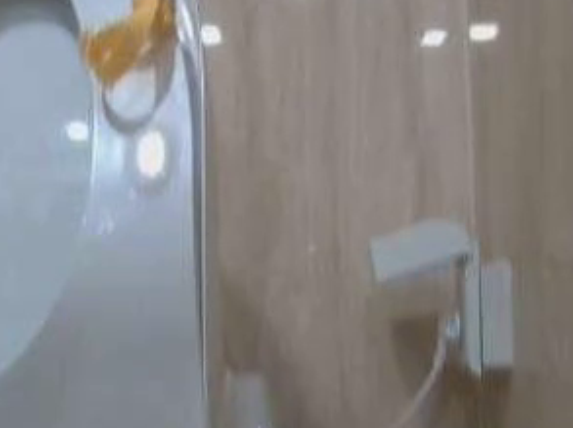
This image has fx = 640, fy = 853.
Input: What distance is point (390, 55) from the camera at?
Options: 34.0 inches | 56.0 inches
Output: 34.0 inches
Input: Quick one: depth of point (397, 135)?
Options: 60.4 inches | 109.3 inches | 33.3 inches | 198.0 inches
Output: 33.3 inches
Input: Camera distance of point (309, 272)?
Options: 6.1 inches | 10.7 inches | 18.6 inches | 32.6 inches
Output: 32.6 inches
